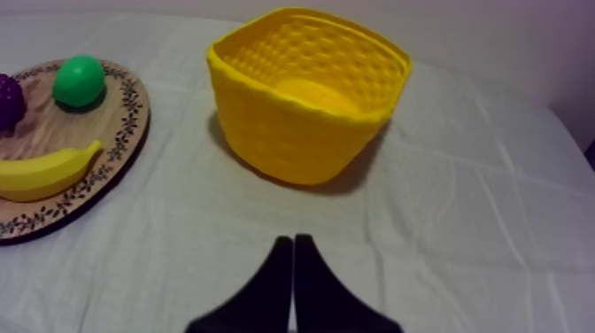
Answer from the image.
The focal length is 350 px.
Give me the range from the camera to point (282, 120).
(1) 27.6 cm
(2) 45.6 cm
(1) 27.6 cm
Report the depth value at point (513, 223).
(1) 11.0 cm
(2) 37.2 cm
(3) 20.2 cm
(2) 37.2 cm
Length of the straight line joining point (513, 223) and point (374, 187)?
(1) 19.4 cm
(2) 9.7 cm
(1) 19.4 cm
In this picture, how far from the camera is point (108, 226)?
(1) 26.2 cm
(2) 18.5 cm
(3) 37.2 cm
(4) 13.0 cm
(1) 26.2 cm
